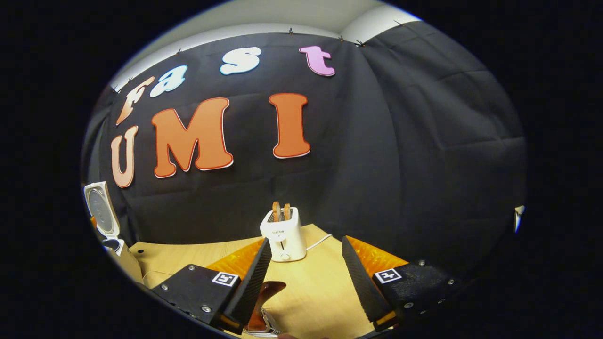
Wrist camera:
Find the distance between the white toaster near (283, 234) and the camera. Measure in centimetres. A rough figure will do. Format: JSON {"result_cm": 39}
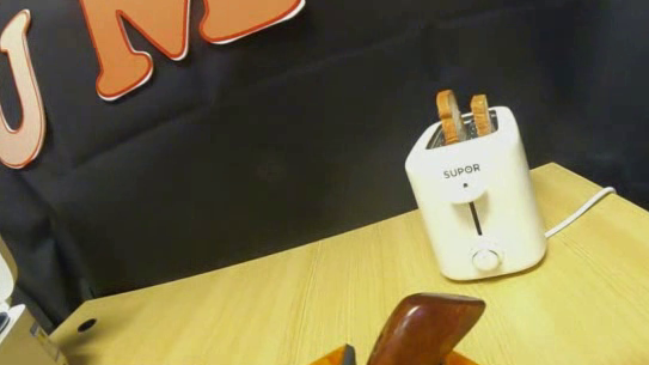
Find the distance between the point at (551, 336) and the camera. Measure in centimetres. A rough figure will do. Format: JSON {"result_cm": 26}
